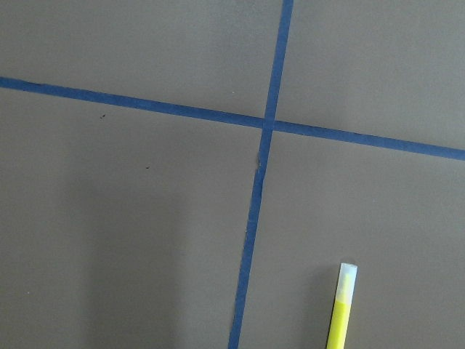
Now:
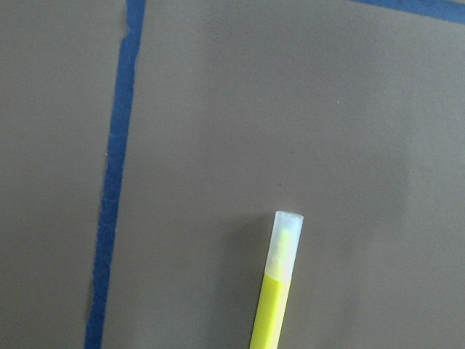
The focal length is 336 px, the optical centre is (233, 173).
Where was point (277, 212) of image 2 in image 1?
[342, 263]
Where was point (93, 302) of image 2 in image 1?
[235, 318]
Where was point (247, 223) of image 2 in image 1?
[324, 270]
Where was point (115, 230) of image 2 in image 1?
[249, 274]
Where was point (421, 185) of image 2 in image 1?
[424, 246]
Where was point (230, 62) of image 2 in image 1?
[314, 180]
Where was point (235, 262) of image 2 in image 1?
[317, 293]
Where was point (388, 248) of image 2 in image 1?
[407, 284]
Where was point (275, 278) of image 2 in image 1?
[342, 302]
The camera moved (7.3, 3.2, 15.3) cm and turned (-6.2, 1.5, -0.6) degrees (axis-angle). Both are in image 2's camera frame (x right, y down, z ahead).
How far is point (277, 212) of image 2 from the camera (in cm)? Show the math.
Same point in image 1: (342, 263)
Lens distortion: small
Corrected for the turn = (342, 263) rotated by (6.2, -1.5, 0.6) degrees = (329, 225)
Disparity in x = 329 − 277 = 52 px
Pixels from centre = 329 − 233 = 96 px
Depth = (focal length × move right − pixels from centre × move ahead) / disparity = (336 × 7.3 − 96 × 15.3) / 52 = (2452.8 − 1468.8) / 52 = 984 / 52 = 18.9 cm
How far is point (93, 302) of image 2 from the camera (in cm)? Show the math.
Same point in image 1: (235, 318)
Lens distortion: small
Corrected for the turn = (235, 318) rotated by (6.2, -1.5, 0.6) degrees = (225, 277)
Disparity in x = 225 − 93 = 132 px
Pixels from centre = 225 − 233 = -8 px
Depth = (focal length × move right − pixels from centre × move ahead) / disparity = (336 × 7.3 − (-8) × 15.3) / 132 = (2452.8 − (-122.4)) / 132 = 2575.2 / 132 = 19.5 cm
